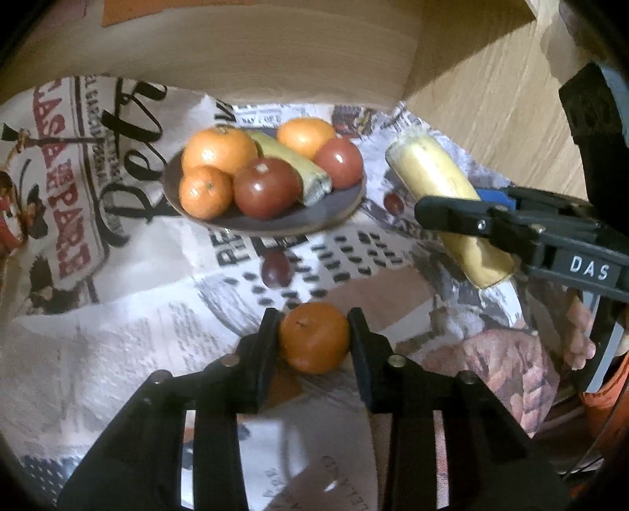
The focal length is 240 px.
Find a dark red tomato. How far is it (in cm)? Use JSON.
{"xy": [267, 185], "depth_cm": 15.4}
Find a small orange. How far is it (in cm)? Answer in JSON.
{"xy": [206, 194], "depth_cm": 13.9}
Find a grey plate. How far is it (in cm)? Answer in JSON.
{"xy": [337, 204], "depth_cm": 19.7}
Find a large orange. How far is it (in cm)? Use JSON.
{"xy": [315, 330], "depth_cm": 9.8}
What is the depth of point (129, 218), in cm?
16.5
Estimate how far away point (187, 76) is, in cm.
22.5
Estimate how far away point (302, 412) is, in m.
0.10
